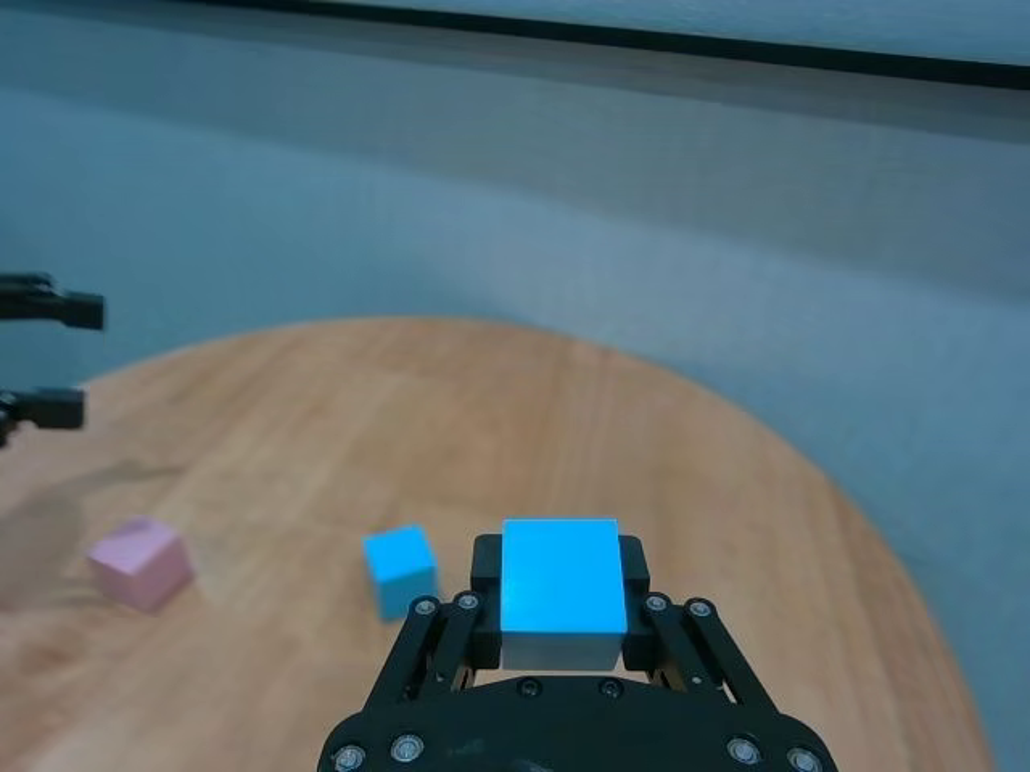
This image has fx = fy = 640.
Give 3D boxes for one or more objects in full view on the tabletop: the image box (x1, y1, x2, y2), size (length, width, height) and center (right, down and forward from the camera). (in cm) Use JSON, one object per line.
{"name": "pink cube", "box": [89, 518, 193, 611], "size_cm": [3.3, 3.2, 3.1], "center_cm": [-18.6, 9.2, 31.4]}

